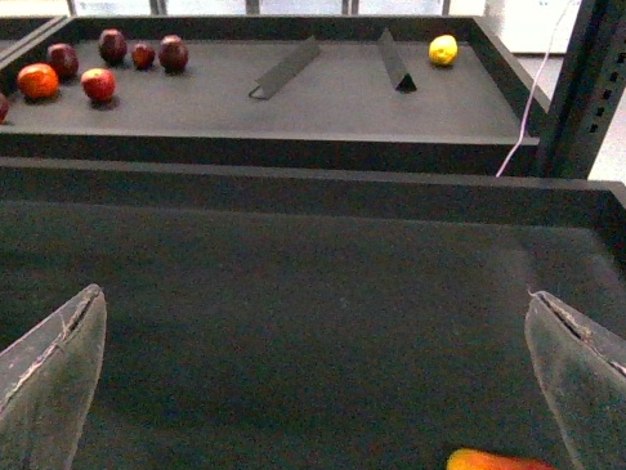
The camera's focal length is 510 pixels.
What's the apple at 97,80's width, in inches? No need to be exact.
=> Something like 3 in.
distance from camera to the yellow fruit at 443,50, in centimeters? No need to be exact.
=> That's 125 cm.
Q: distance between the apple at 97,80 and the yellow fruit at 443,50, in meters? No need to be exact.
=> It comes to 0.82 m.
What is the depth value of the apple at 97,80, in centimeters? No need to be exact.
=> Looks like 111 cm.
